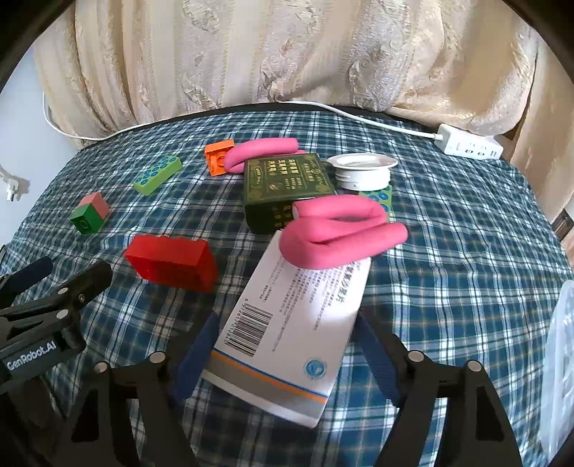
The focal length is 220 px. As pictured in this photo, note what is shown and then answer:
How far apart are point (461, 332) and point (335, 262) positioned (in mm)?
110

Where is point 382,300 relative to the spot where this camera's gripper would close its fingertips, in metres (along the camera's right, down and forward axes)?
(0.060, -0.006, 0.004)

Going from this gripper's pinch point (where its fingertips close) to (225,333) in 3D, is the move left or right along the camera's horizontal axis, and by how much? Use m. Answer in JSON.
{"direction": "left", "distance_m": 0.033}

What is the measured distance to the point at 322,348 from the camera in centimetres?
10.0

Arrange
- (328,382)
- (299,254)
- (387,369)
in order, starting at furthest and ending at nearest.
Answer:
(299,254) > (328,382) > (387,369)

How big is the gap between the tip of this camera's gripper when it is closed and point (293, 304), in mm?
19

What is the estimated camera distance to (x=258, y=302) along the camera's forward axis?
11.4 centimetres

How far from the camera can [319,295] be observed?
0.12 m

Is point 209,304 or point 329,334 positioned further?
point 209,304

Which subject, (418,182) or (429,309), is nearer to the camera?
(429,309)

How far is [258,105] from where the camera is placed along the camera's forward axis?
354 mm

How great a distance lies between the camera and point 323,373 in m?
0.09

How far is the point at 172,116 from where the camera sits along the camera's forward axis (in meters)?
0.38

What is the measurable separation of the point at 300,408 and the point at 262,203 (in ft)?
0.41

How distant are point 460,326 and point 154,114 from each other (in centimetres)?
63.0

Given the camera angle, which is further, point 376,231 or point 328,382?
point 376,231

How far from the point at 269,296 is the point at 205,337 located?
4.1 cm

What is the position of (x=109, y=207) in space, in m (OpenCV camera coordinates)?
(-0.223, -0.056, 0.206)

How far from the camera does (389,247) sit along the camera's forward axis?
12.5 cm

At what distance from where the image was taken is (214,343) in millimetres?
100

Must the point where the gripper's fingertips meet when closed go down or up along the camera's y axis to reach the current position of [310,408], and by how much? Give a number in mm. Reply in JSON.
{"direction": "down", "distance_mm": 36}

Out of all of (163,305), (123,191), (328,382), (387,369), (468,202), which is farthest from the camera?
(123,191)

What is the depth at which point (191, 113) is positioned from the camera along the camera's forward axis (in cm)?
37.8

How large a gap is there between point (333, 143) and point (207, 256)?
0.710 ft

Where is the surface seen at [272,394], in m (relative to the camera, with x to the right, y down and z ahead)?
(-0.008, 0.066, 0.088)

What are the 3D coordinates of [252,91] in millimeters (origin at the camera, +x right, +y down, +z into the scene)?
(-68, -304, 331)

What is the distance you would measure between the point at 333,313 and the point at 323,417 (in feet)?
0.20
